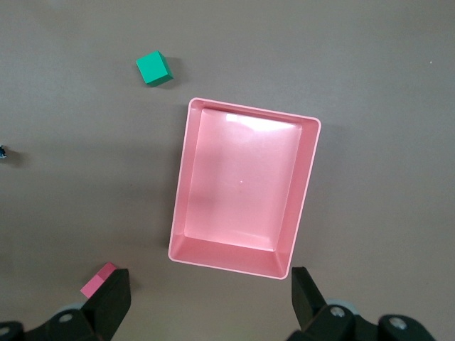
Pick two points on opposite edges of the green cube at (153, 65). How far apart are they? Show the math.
True span ≈ 5.8 cm
Opposite edges: (148, 55), (161, 83)
Apparent span = √((161 − 148)² + (83 − 55)²) = 31 px
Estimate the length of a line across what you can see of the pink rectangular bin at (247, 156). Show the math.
True span ≈ 24.5 cm
Opposite edges: (179, 178), (304, 200)
Apparent span = √((304 − 179)² + (200 − 178)²) = 127 px
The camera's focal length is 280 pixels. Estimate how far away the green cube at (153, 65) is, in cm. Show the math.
Depth = focal length × true span ÷ apparent span = 280 × 5.8 ÷ 31 = 52.4 cm
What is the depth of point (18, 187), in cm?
64.2
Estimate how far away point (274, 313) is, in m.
0.669
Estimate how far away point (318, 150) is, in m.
0.601
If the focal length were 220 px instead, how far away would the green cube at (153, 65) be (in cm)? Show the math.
Depth = focal length × true span ÷ apparent span = 220 × 5.8 ÷ 31 = 41.2 cm
